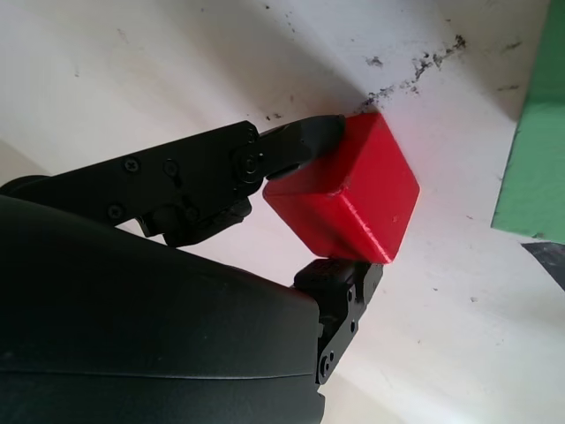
Q1. Tell me how far it is between the red block @ (344,189) and the spot at (116,27).
A1. Estimated: 0.162 m.

Q2. Nearer to camera: the spot at (124,61), or the red block @ (344,189)?
A2. The red block @ (344,189), it seems.

Q3. How far does the camera sit from the spot at (119,62)?
A3. That's 0.214 m.

Q4. How far away does the spot at (116,27) sit from the point where this was shot?
A4. Around 0.189 m.

Q5. Not the pixel distance, the real one: how far is the spot at (153,127) from the spot at (119,62)?
A5. 0.055 m or so.

Q6. What's the z-distance of the spot at (97,77) from the camera?
A6. The spot at (97,77) sits about 0.242 m away.

Q7. Range to the spot at (232,71)?
A7. Roughly 0.172 m.

